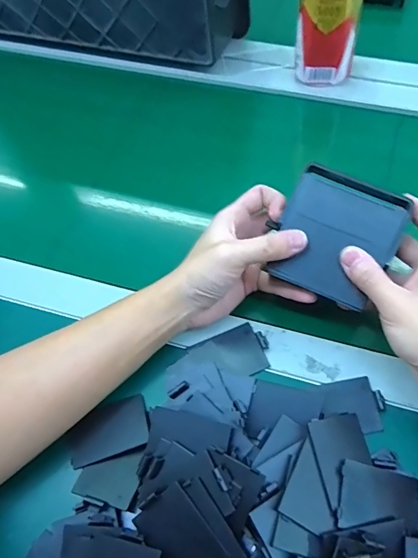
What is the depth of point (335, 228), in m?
0.325
